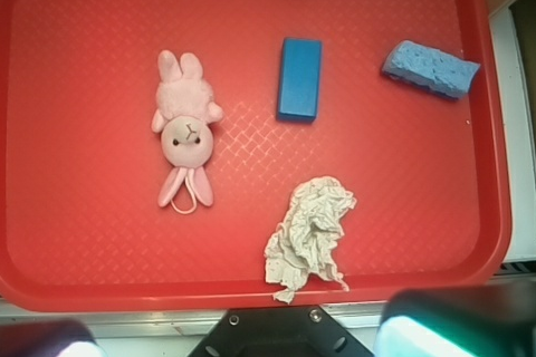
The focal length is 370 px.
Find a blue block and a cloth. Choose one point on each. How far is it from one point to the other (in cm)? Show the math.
Blue block: at (299, 79), depth: about 27.2 cm
Cloth: at (312, 239), depth: about 25.4 cm
Offset in the image plane: about 11.8 cm
Depth offset = 27.2 - 25.4 = 1.8 cm
Straight-line distance = sqrt(offset in the image plane^2 + depth offset^2) = sqrt(11.8^2 + 1.8^2) = 11.9 cm
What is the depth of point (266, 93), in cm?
28.6
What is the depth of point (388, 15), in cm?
29.4
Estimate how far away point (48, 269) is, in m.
0.276
